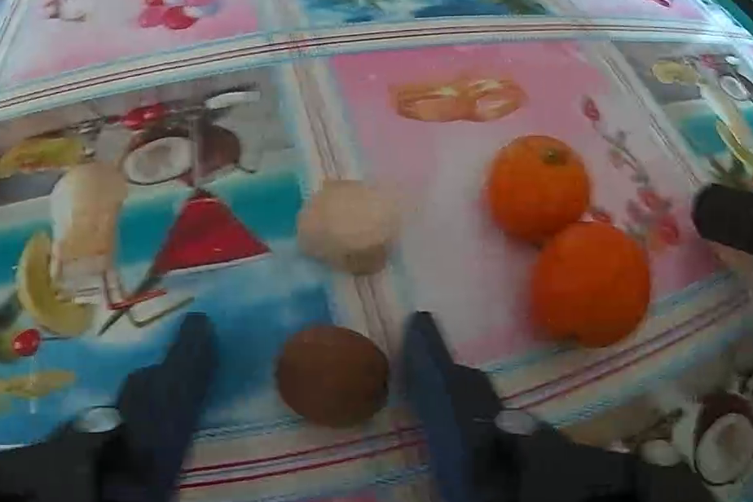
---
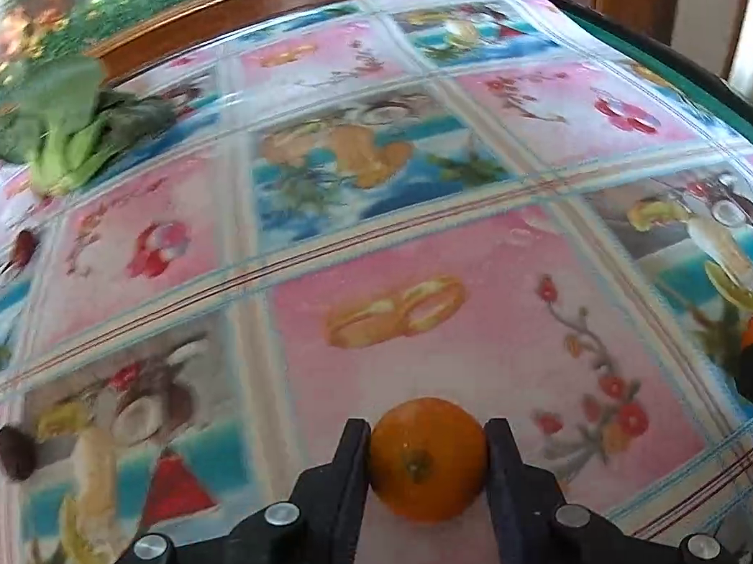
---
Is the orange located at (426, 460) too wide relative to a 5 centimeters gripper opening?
no
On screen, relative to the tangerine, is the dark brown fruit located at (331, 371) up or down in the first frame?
down
